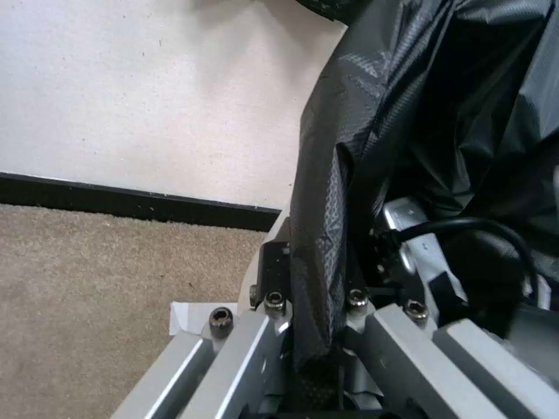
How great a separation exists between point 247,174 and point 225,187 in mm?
52

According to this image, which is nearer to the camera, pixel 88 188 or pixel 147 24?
pixel 147 24

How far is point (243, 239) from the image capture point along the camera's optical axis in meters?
0.666

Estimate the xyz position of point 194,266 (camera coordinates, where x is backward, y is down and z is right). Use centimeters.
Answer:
(-58.6, 8.3, -17.6)

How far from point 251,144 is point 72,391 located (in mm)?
414

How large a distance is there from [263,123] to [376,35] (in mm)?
444

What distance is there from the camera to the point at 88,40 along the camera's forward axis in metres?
0.419

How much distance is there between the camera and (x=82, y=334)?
17.66 inches

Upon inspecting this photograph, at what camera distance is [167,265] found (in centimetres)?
56.7

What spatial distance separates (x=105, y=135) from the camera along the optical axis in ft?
1.644

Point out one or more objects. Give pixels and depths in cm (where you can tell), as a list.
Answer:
- dark baseboard (116, 198): 57.0 cm
- trash bag (350, 174)

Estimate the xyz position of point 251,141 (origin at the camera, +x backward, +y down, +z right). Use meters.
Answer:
(-0.561, -0.106, -0.055)

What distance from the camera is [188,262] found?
0.587 metres

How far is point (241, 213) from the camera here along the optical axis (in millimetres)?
646

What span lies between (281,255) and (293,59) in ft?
1.373

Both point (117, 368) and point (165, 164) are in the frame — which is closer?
point (117, 368)

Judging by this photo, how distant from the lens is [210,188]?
604 millimetres
